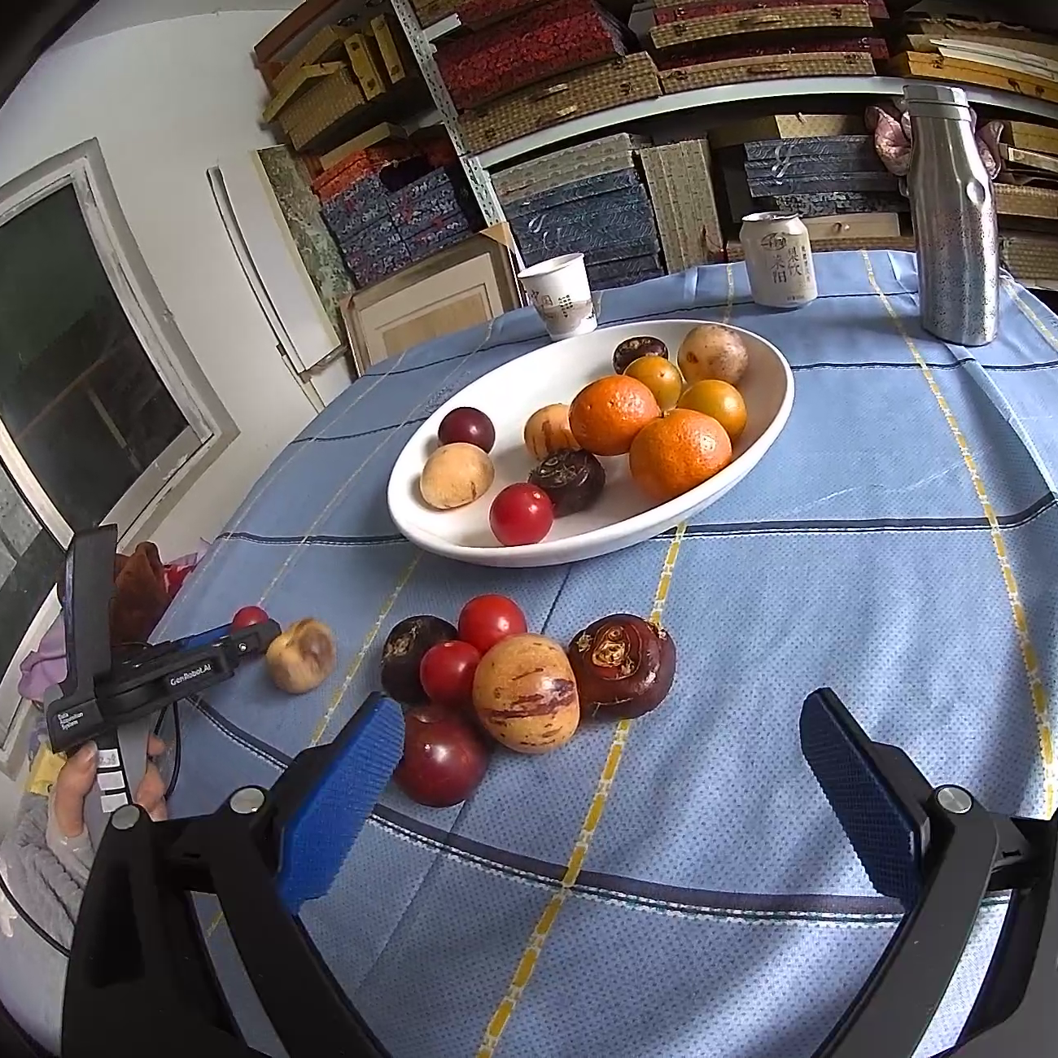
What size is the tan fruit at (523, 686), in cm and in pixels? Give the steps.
Actual size ≈ 4.2 cm
Opposite edges: (514, 635), (535, 753)
Apparent size = √((535 - 514)² + (753 - 635)²) = 120 px
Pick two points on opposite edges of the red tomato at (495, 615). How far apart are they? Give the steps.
Actual size ≈ 2.7 cm
Opposite edges: (459, 635), (516, 605)
Apparent size = √((516 - 459)² + (635 - 605)²) = 64 px
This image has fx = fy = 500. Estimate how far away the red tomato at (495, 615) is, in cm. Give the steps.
Distance from the camera = focal length · actual size / apparent size = 500 · 2.7 / 64 = 21.1 cm
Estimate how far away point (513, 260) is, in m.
1.183
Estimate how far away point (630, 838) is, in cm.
14.7
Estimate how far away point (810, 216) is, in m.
0.950
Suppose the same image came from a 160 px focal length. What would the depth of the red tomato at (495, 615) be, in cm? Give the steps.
Distance from the camera = focal length · actual size / apparent size = 160 · 2.7 / 64 = 6.8 cm
